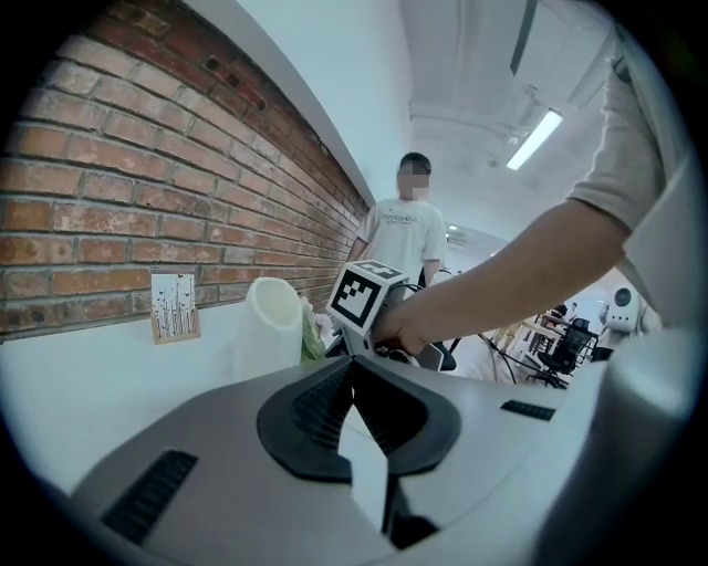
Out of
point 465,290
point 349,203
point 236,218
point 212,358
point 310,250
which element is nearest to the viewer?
point 465,290

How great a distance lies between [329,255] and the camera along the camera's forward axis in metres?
1.024

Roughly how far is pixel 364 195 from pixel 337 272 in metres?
0.585

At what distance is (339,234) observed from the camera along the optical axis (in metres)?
1.066

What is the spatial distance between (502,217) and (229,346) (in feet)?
13.286

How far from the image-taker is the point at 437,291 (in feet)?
0.530

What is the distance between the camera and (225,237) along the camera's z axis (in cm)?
39.6

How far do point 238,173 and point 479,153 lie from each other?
308.6 centimetres

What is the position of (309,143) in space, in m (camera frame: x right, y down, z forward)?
(-0.170, -0.545, 0.547)

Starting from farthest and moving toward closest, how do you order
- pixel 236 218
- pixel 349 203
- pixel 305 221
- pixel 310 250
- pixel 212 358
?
pixel 349 203, pixel 310 250, pixel 305 221, pixel 236 218, pixel 212 358

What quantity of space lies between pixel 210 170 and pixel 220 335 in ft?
1.310

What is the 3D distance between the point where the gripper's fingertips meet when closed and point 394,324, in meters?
0.079

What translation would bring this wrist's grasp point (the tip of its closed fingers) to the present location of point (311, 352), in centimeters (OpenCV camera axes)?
(-7.4, 6.7, 14.8)

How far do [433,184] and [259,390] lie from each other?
3634mm

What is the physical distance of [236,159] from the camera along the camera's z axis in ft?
1.107

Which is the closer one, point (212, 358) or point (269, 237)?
point (212, 358)

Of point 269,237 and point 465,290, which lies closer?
point 465,290

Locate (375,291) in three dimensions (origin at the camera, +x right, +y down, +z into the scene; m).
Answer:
(0.025, 0.013, 0.171)

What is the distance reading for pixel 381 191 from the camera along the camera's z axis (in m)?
1.175

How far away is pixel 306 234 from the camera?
75.4cm

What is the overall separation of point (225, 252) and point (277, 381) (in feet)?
1.599

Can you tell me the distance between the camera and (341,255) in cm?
120.4

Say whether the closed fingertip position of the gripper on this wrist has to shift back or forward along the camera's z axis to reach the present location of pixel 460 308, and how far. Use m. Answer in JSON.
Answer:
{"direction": "forward", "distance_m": 0.034}

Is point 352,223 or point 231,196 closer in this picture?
point 231,196

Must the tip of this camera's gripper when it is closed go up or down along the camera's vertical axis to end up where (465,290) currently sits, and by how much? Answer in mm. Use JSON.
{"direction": "up", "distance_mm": 43}

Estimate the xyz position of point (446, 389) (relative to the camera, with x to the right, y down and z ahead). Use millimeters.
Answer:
(43, 50, 62)

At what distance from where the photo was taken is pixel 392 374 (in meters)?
0.079
